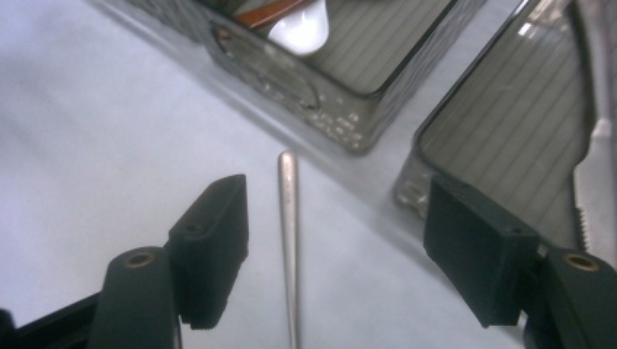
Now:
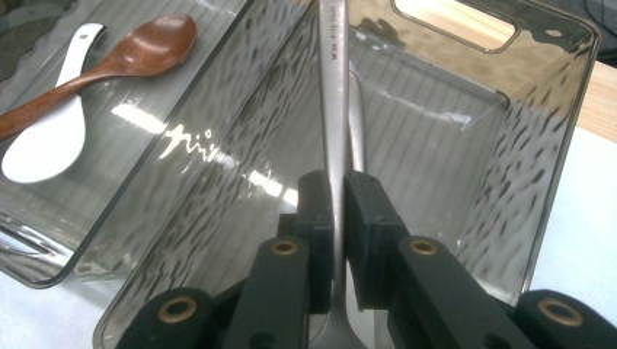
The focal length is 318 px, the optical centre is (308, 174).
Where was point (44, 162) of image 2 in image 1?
[299, 43]
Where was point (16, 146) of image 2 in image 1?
[275, 30]
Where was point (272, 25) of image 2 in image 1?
out of view
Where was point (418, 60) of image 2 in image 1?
out of view
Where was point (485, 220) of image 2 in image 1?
out of view
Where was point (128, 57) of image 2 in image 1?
out of view
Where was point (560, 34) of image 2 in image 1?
out of view
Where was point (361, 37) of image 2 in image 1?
out of view
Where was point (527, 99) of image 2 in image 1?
out of view
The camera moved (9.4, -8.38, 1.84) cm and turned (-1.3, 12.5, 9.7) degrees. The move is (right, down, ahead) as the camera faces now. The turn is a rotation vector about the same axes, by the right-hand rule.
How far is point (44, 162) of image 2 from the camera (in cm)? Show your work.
Match in image 1: (299, 43)
Lens distortion: small
Without the rotation = (299, 43) rotated by (1.3, -12.5, -9.7) degrees = (204, 39)
Parallax in x = 204 - 44 = 160 px
Pixels from centre = 204 - 308 = -104 px
Depth = (focal length × move right - pixels from centre × move ahead) / parallax = (318 × 9.4 - (-104) × 1.84) / 160 = (2989.2 - (-191.36)) / 160 = 3180.56 / 160 = 19.9 cm
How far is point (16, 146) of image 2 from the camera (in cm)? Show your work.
Match in image 1: (275, 30)
Lens distortion: small
Without the rotation = (275, 30) rotated by (1.3, -12.5, -9.7) degrees = (175, 27)
Parallax in x = 175 - 16 = 159 px
Pixels from centre = 175 - 308 = -133 px
Depth = (focal length × move right - pixels from centre × move ahead) / parallax = (318 × 9.4 - (-133) × 1.84) / 159 = (2989.2 - (-244.72)) / 159 = 3233.92 / 159 = 20.3 cm
